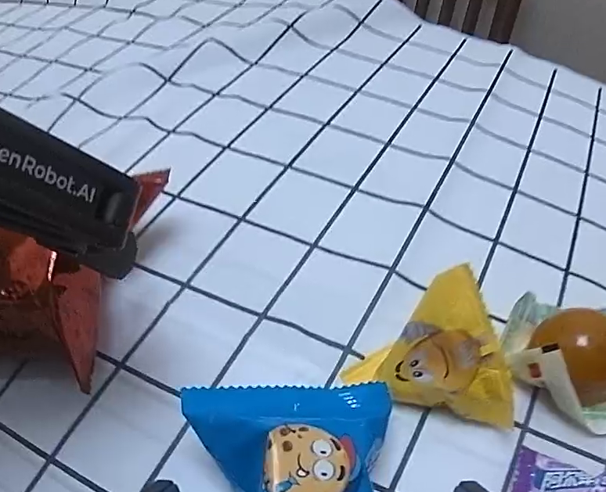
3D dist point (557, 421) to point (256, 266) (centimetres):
13.9
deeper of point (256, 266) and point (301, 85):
point (301, 85)
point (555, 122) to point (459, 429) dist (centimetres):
24.3
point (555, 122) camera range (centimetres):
35.4
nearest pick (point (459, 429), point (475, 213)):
point (459, 429)
